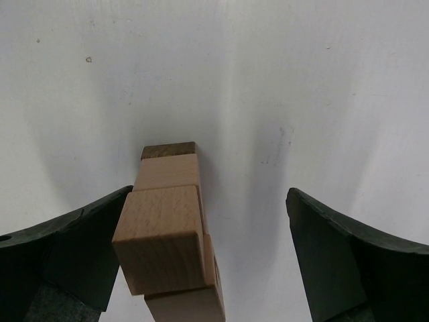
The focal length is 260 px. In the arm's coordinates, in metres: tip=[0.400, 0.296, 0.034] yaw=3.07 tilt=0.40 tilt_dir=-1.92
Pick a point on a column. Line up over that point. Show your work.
Column: pixel (168, 229)
Going straight down, the gripper lands at: (208, 174)
Error right in the image ~ -0.018 m
Error up in the image ~ 0.022 m, after correcting for the viewing angle (in raw pixels, the point is below the landing spot)
Image right, in the arm's axes = (cos(yaw), sin(yaw)) = (cos(3.07), sin(3.07)) = (-0.997, 0.072)
Image up, in the arm's axes = (-sin(yaw), cos(yaw)) = (-0.072, -0.997)
Move = error right * image right + error up * image up = -0.018 * (-0.997, 0.072) + 0.022 * (-0.072, -0.997) = (0.016, -0.023) m
Target = tip + move = (0.400, 0.296) + (0.016, -0.023) = (0.416, 0.273) m
Distance to move = sqrt(0.016**2 + (-0.023)**2) = 0.028 m
Lined up before moving (within 0.02 m)? 0.028 >= 0.02, so no
